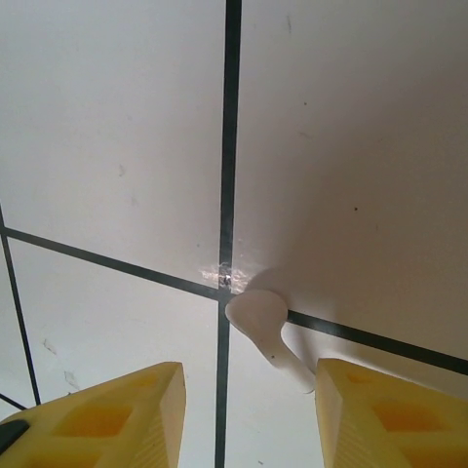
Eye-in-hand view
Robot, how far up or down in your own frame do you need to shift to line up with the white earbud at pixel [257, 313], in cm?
Up: 0.9 cm.

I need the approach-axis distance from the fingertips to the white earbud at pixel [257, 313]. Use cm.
1.4 cm.

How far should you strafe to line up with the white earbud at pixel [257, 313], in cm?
Right: 0.2 cm.

